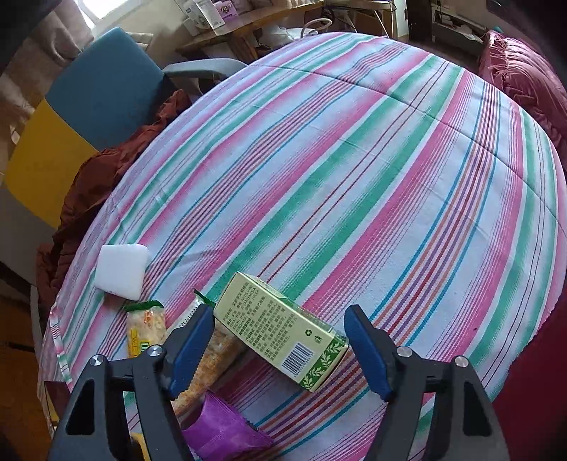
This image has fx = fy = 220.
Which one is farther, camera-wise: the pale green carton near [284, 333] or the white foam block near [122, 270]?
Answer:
The white foam block
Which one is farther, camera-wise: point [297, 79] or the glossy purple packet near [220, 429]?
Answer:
Point [297, 79]
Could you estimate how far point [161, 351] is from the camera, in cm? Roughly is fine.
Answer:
7 cm
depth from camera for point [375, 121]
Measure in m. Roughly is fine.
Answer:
0.17 m
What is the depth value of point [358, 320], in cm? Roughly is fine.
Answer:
9 cm
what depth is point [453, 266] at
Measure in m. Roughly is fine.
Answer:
0.11 m
